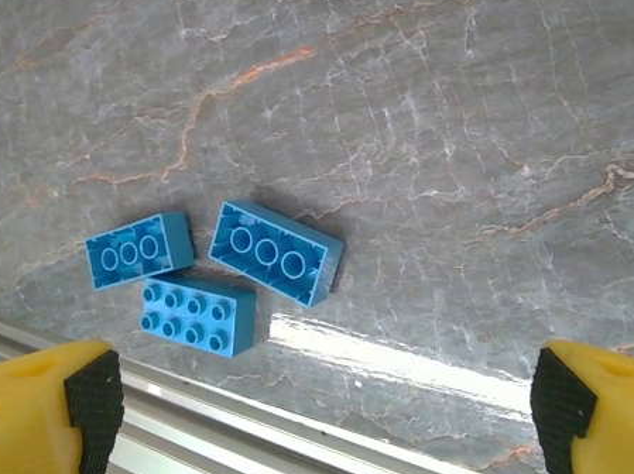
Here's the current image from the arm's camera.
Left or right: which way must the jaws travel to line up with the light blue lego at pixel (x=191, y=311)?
left
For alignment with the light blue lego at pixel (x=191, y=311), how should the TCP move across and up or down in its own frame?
left: 7.1 cm; down: 13.0 cm
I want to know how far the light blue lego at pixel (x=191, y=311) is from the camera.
29.5 cm
